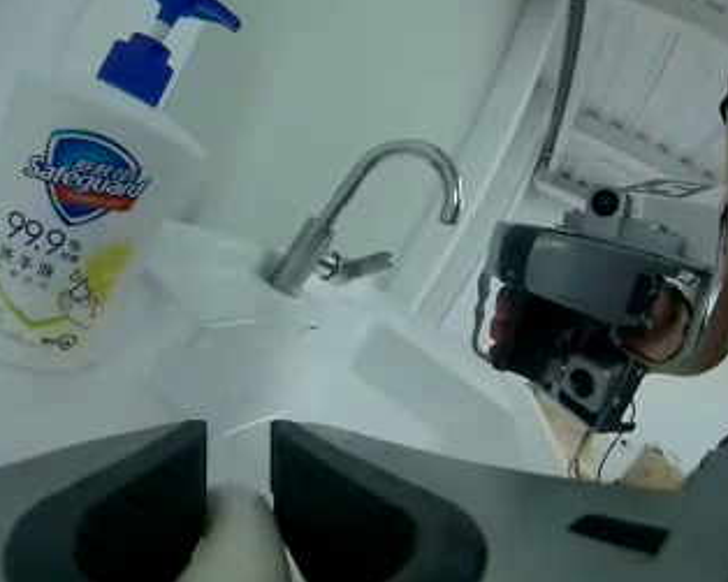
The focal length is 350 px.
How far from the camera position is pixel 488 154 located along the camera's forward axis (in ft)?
5.57

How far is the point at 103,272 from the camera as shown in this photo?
0.406 feet

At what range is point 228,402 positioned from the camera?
1.137 ft

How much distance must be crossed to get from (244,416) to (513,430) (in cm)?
46.6

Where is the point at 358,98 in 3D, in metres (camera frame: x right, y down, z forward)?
(0.008, -0.432, 0.741)

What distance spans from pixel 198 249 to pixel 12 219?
10.06 inches

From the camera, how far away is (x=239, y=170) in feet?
1.82

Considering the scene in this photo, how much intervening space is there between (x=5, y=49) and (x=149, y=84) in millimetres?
139

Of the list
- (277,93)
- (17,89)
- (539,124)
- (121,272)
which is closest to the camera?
(17,89)

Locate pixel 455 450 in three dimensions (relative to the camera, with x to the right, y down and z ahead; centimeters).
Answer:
(18.5, 30.3, 68.1)

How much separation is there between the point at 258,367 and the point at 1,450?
0.29m

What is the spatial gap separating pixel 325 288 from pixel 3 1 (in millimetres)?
570

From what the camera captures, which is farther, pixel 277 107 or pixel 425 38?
pixel 425 38

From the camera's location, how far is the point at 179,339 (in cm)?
24.6

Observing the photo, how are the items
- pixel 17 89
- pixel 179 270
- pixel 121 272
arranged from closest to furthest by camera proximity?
pixel 17 89 < pixel 121 272 < pixel 179 270

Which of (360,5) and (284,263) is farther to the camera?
(360,5)

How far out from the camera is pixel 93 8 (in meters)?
0.14

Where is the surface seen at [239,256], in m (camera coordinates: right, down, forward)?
(-0.149, -0.042, 0.408)

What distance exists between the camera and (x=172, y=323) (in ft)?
0.82

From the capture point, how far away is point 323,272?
499mm

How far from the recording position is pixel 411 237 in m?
1.78

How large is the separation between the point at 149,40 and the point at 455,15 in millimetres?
1206
